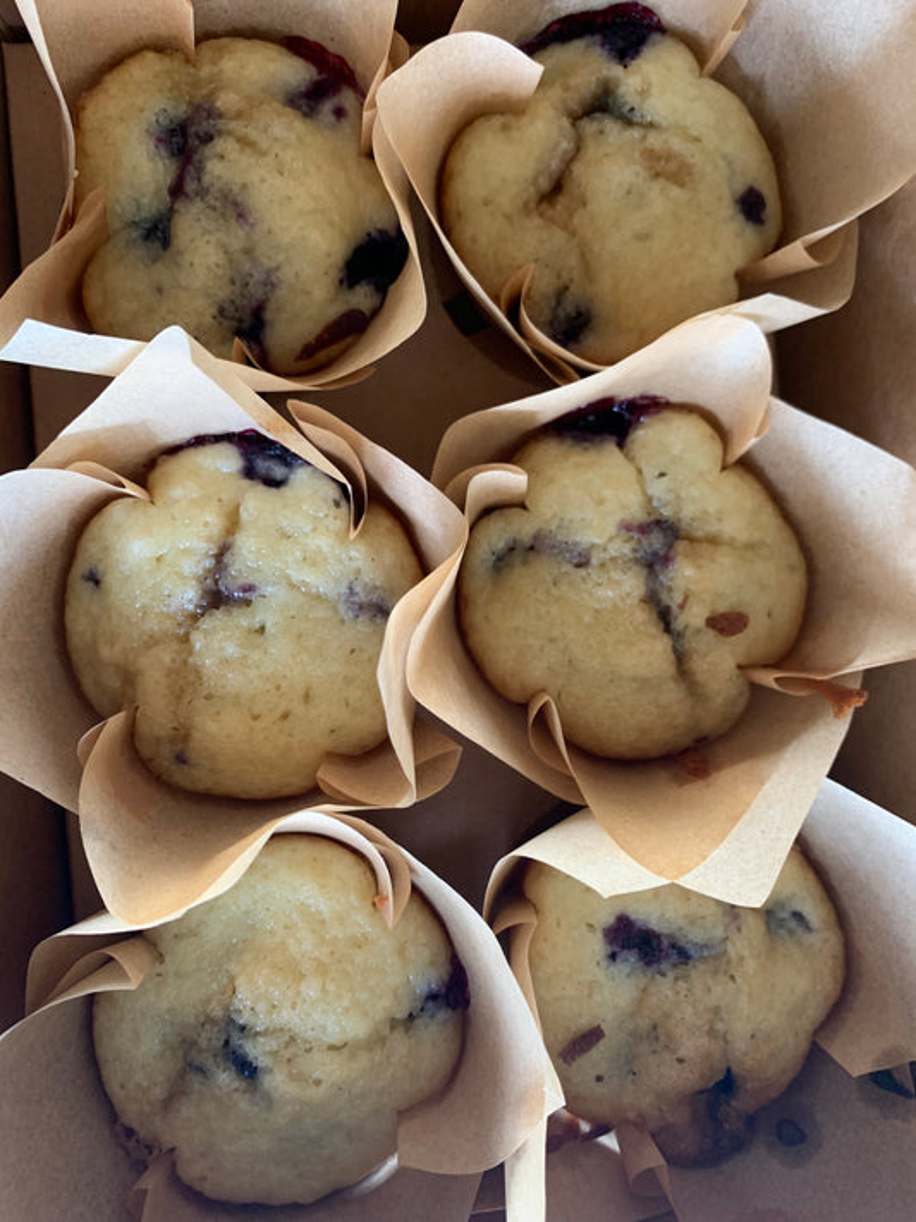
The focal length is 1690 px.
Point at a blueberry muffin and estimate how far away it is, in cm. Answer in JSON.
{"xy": [286, 1030], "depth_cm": 30.7}
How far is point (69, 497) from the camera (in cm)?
30.1
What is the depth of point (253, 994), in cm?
30.7
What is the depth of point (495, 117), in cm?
32.1
